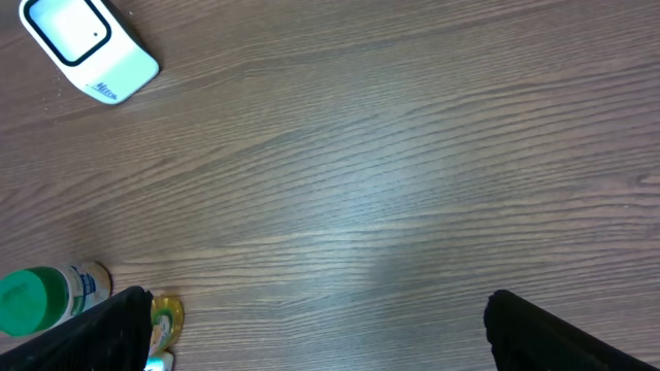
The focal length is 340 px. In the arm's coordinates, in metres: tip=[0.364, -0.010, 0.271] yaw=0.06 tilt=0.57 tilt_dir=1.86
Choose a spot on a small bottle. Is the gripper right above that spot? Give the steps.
Small bottle: pixel (48, 294)
Spot straight below the gripper: (364, 246)
Error right in the picture ~ -0.318 m
Error up in the picture ~ -0.049 m
Picture right, in the arm's axes = (cos(yaw), sin(yaw)) = (cos(0.06), sin(0.06)) = (0.998, 0.060)
Picture up, in the arm's axes = (-sin(yaw), cos(yaw)) = (-0.060, 0.998)
Move = error right * picture right + error up * picture up = -0.318 * (0.998, 0.060) + (-0.049) * (-0.060, 0.998) = (-0.314, -0.068) m
Target = tip + move = (0.364, -0.010) + (-0.314, -0.068) = (0.050, -0.078) m
Distance to move = sqrt((-0.314)**2 + (-0.068)**2) = 0.321 m
Lined up (within 0.02 m)? 0.321 >= 0.02, so no
